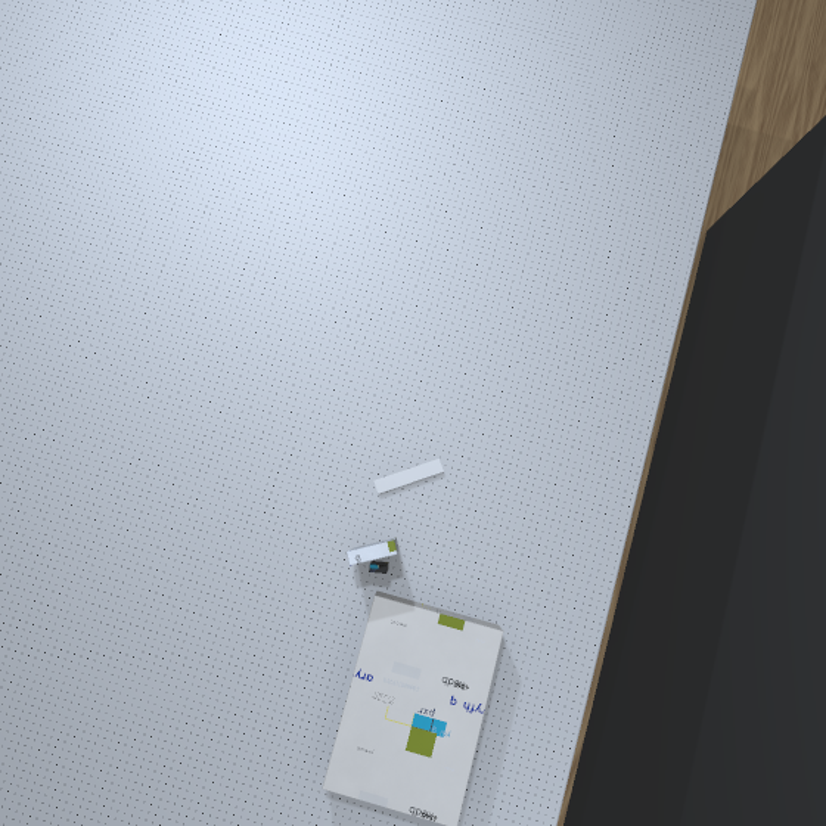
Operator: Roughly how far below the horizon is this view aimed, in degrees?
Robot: 81 degrees.
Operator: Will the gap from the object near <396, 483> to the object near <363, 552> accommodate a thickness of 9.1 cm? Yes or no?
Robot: No.
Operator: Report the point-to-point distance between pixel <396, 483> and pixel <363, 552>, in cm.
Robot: 11.8 cm.
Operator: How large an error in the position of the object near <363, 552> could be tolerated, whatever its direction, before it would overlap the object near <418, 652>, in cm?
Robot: 4.0 cm.
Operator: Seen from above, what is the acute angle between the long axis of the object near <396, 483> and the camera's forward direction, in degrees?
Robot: 71 degrees.
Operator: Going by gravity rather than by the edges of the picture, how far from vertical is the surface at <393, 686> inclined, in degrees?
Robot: 90 degrees.
